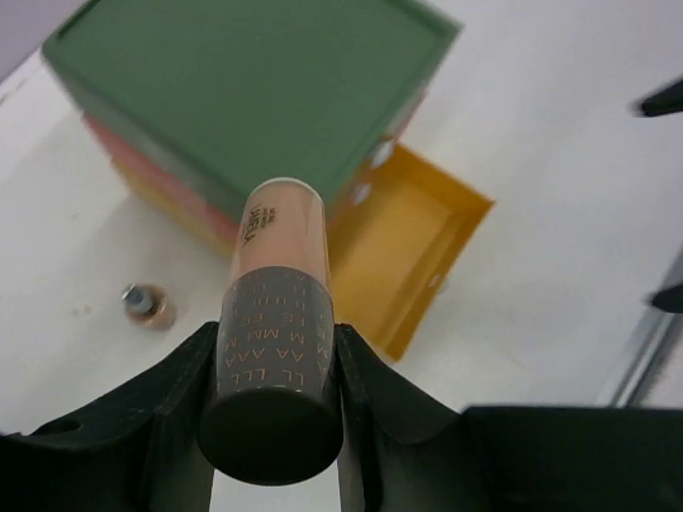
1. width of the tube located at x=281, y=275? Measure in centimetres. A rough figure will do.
Something like 3 centimetres.
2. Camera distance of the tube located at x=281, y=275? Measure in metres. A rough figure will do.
Maybe 0.13 metres.
